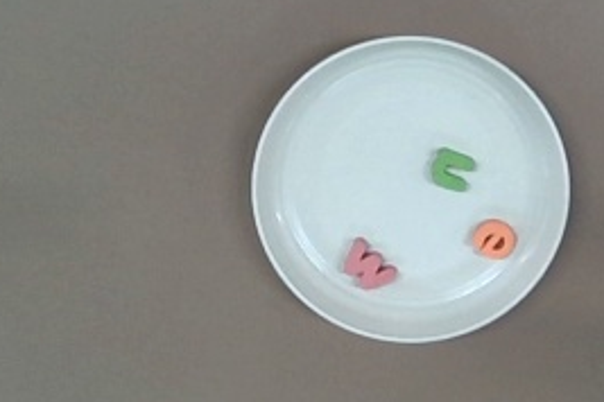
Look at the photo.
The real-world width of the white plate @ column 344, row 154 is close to 0.199 meters.
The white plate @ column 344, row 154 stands 0.018 meters high.
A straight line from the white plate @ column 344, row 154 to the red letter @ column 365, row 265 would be 0.075 meters long.
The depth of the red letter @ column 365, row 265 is 0.576 meters.
